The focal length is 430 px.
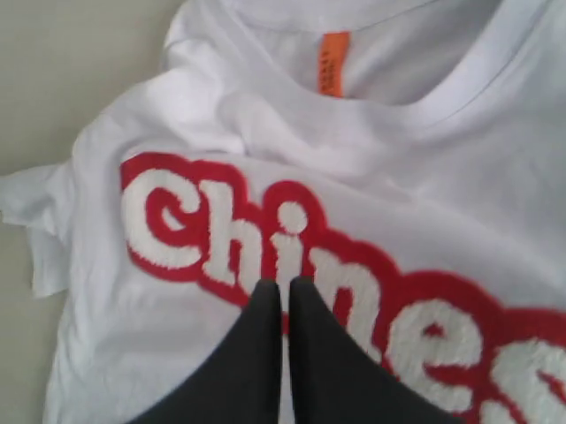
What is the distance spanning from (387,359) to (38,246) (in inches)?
12.37

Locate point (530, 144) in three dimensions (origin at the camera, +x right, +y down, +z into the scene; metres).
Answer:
(0.108, -0.021, 0.191)

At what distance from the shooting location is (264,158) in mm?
248

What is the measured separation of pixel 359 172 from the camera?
0.728 ft

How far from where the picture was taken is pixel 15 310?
0.389m

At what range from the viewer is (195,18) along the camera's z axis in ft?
0.949

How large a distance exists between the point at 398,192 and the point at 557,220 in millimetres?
63

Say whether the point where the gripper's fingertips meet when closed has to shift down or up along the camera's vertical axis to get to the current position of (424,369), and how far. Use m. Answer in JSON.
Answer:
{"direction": "down", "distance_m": 0.039}

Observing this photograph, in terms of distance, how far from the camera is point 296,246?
227 mm

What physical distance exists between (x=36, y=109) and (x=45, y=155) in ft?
0.145

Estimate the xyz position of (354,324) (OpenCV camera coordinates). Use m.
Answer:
(0.034, 0.061, 0.202)

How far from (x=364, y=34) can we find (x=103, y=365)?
289mm

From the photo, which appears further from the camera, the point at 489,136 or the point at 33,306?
the point at 33,306

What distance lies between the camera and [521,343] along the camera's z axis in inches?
6.28

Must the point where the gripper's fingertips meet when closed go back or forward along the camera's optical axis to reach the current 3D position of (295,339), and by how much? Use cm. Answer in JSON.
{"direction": "back", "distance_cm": 2.8}

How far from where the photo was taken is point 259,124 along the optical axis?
0.840 feet

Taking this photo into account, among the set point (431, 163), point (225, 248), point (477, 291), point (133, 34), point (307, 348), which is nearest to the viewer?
point (307, 348)

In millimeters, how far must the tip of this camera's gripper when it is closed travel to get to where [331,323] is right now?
31

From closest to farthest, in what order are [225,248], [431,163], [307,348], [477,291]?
1. [307,348]
2. [477,291]
3. [431,163]
4. [225,248]

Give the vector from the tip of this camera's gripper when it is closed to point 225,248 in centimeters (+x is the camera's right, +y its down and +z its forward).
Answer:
(-3.5, 0.0, 13.7)

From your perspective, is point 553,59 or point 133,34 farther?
point 133,34

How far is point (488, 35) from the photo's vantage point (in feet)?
0.665

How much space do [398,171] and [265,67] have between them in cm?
10.4

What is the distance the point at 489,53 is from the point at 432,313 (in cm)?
12.1

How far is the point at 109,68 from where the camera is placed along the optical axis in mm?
337

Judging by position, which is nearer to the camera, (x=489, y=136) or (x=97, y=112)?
(x=489, y=136)

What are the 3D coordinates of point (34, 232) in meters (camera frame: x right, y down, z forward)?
(-0.212, 0.035, 0.379)
